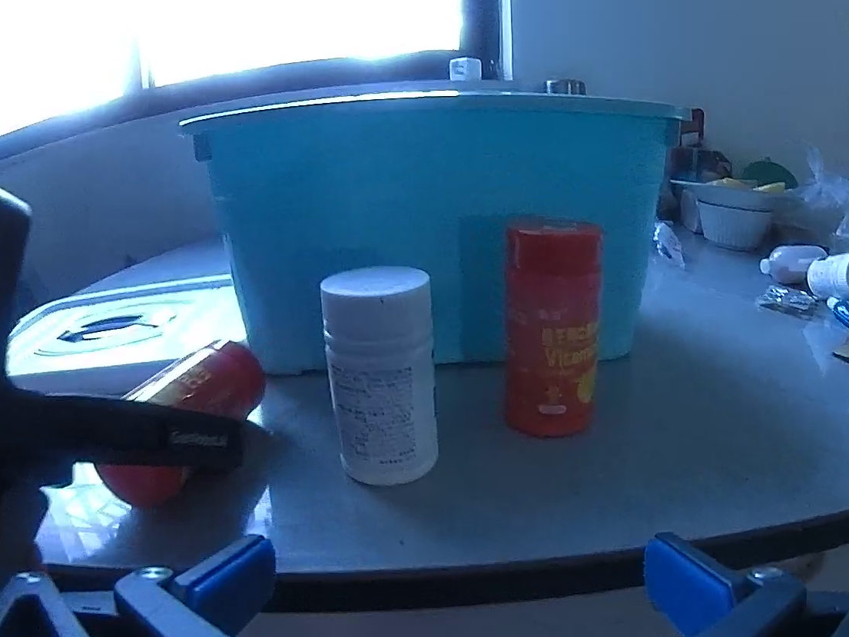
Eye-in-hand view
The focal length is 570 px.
The longest measurement of the upright red bottle at 553,326 is around 110mm.
The longest measurement of the white pill bottle at 380,376 is around 101mm.
In the real scene, the white bowl at 732,221 and the held red bottle at 220,380 are separated by 709mm, point to point.
The estimated width of the upright red bottle at 553,326 is 46mm.
Looking at the teal bin at 432,194 and the white bowl at 732,221, what sits nearer the lens is the teal bin.
